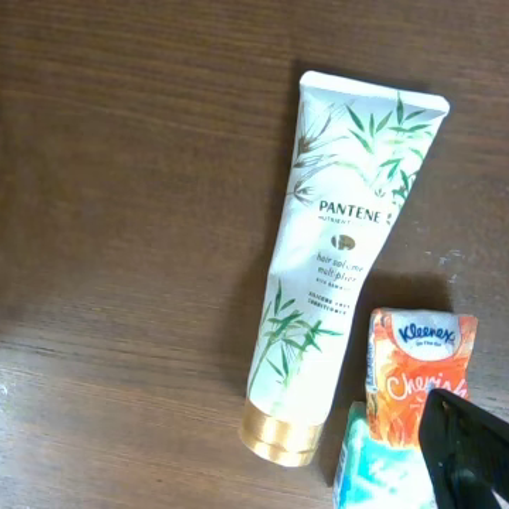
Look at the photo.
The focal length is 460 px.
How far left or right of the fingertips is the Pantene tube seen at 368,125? 8.7 cm to the right
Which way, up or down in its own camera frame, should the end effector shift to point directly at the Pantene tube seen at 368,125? up
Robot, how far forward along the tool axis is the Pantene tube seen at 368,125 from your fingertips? approx. 16.9 cm
